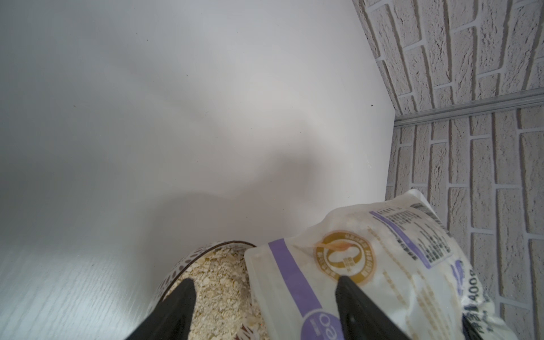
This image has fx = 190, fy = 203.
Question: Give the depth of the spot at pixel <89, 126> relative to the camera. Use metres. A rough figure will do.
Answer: I'd estimate 0.13 metres.

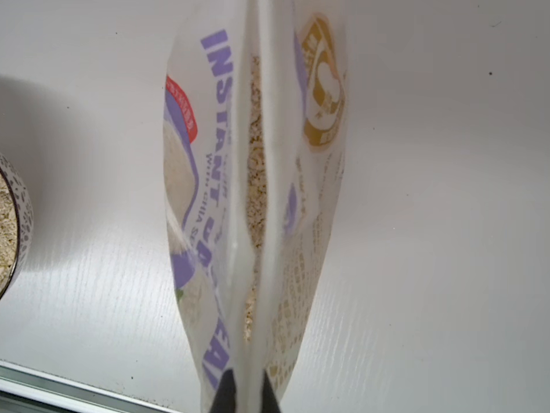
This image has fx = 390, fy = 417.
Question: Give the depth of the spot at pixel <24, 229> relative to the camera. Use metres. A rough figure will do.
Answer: I'd estimate 0.23 metres.

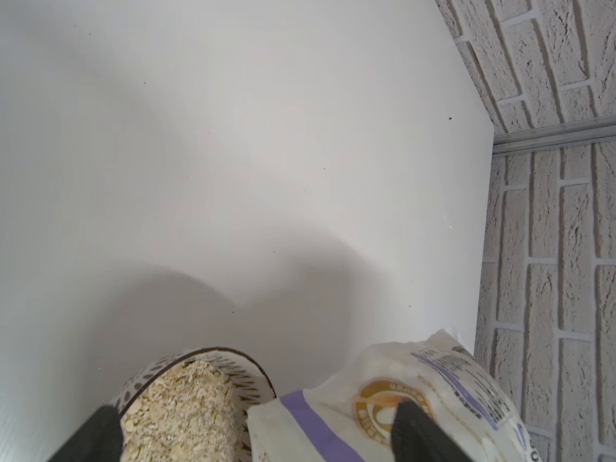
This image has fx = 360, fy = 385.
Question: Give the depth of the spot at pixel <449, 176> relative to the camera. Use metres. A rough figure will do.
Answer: I'd estimate 0.59 metres.

